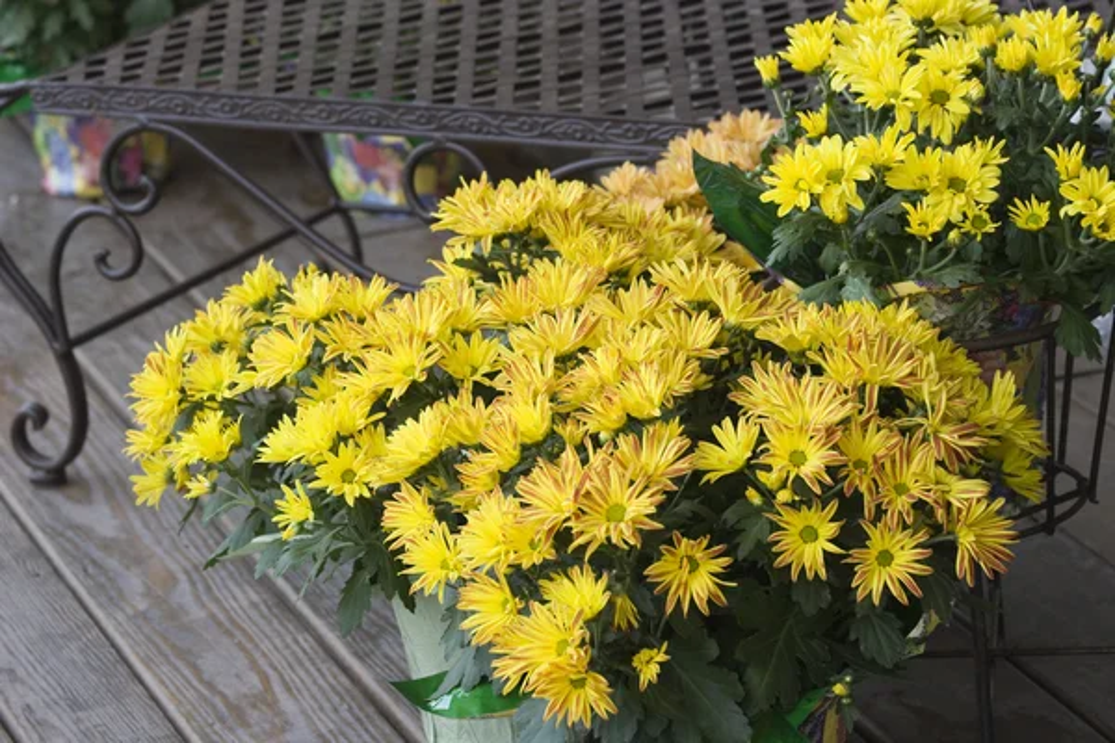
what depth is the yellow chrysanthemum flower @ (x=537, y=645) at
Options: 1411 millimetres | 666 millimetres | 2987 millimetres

1411 millimetres

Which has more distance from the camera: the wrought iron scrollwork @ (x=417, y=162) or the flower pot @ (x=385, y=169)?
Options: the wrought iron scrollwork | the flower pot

the flower pot

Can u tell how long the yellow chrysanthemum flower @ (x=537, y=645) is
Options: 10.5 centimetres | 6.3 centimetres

6.3 centimetres

